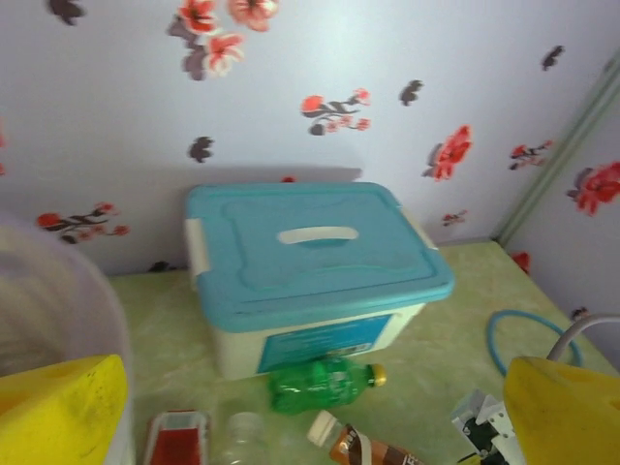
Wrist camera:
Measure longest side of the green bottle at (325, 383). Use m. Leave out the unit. 0.161
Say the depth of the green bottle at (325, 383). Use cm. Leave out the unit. 48.6
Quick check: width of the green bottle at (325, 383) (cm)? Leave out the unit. 6.0
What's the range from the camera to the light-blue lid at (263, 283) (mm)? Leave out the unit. 430
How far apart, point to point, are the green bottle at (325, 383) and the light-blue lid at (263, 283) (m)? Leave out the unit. 0.164
